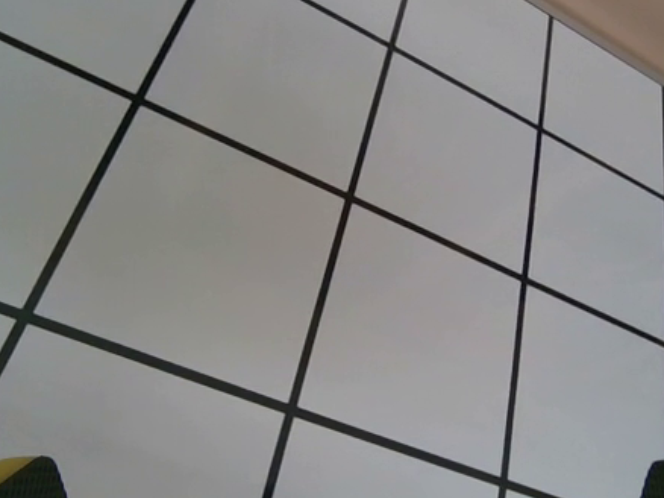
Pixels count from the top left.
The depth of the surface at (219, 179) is 25 centimetres.
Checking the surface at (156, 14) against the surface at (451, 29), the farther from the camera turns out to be the surface at (451, 29).
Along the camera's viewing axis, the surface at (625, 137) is 38 centimetres out.
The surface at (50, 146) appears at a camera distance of 23 centimetres.
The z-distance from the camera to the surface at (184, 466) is 21 centimetres.
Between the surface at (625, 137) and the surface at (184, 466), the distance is 33 centimetres.
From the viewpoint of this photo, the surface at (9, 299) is 20 centimetres away.
